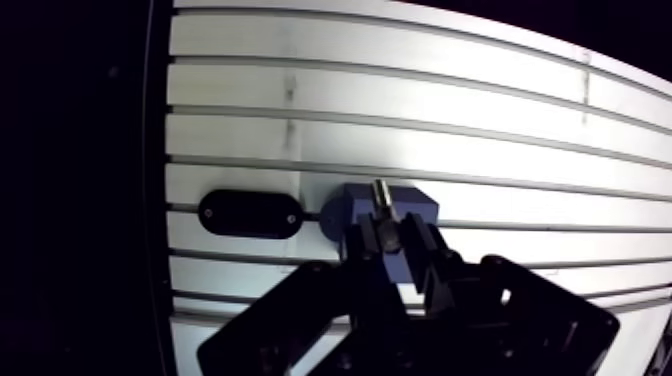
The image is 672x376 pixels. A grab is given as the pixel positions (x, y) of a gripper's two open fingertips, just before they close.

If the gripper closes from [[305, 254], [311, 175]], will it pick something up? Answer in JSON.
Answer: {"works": false, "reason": "slips"}

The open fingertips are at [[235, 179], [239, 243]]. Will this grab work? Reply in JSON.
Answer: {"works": true}

